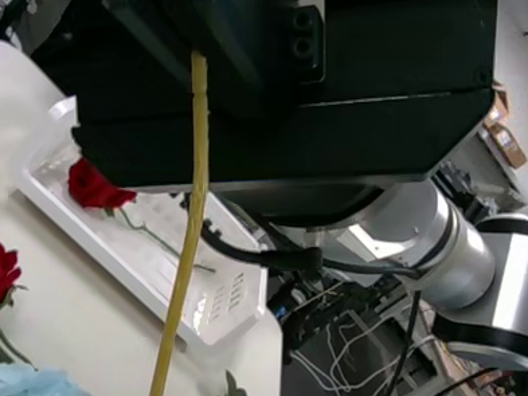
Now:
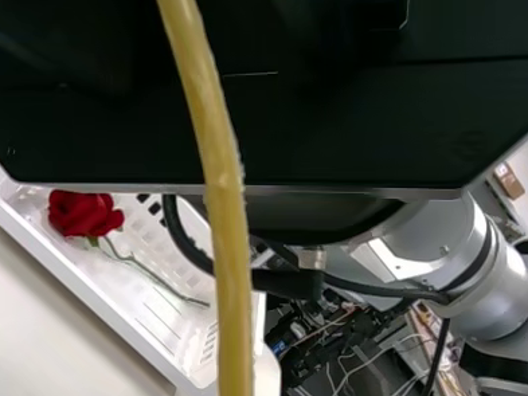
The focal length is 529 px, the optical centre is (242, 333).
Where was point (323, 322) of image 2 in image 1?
[322, 289]
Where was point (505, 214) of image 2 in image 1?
[507, 183]
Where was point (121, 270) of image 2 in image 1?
[135, 238]
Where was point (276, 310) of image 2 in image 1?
[277, 278]
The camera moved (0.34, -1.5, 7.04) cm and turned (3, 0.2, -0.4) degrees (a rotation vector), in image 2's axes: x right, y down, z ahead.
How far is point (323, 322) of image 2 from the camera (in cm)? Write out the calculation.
In image 1: (322, 289)
Lens distortion: small
Corrected for the turn = (322, 289) rotated by (-3, -0.2, 0.4) degrees = (320, 317)
Parallax in y = 317 - 322 = -5 px, too small to triangulate
Depth by eye ~ 116.3 cm
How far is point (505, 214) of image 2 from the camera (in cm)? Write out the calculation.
In image 1: (507, 183)
Lens distortion: small
Corrected for the turn = (507, 183) rotated by (-3, -0.2, 0.4) degrees = (502, 215)
Parallax in x = 502 - 505 = -3 px, too small to triangulate
Depth by eye ~ 560.6 cm
